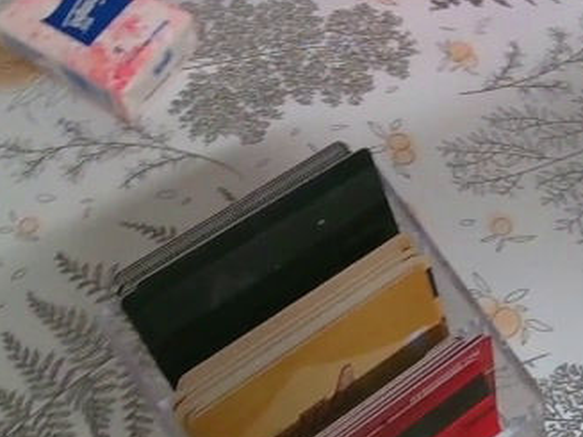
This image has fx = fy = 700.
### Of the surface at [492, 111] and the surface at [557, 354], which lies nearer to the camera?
surface at [557, 354]

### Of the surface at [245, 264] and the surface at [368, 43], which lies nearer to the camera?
surface at [245, 264]

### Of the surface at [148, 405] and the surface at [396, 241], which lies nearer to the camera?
surface at [396, 241]

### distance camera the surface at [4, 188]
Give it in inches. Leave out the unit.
11.8

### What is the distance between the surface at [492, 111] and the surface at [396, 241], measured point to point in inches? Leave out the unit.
5.1

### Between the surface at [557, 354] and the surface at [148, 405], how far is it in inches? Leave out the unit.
6.2

